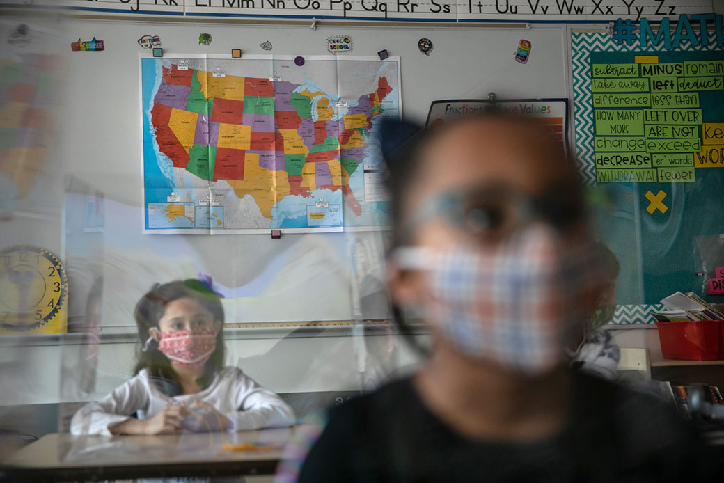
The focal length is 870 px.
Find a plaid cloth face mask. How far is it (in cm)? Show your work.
Pixel: (505, 298)
Opposite edges: (399, 264), (581, 310)
Size in pixels = sqrt((581 - 399)^2 + (310 - 264)^2) = 188 px
Physical size: about 13.7 cm
Distance from the camera = focal length * physical size / size in pixels = 870 * 13.7 / 188 = 63.4 cm
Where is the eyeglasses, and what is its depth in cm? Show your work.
Pixel: (501, 210)
Opposite edges: (406, 220), (583, 206)
Size in pixels = sqrt((583 - 406)^2 + (220 - 206)^2) = 178 px
Physical size: about 12.8 cm
Distance from the camera = focal length * physical size / size in pixels = 870 * 12.8 / 178 = 62.6 cm
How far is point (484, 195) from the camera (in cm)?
62.0
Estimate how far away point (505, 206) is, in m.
0.623
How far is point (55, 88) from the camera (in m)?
0.806
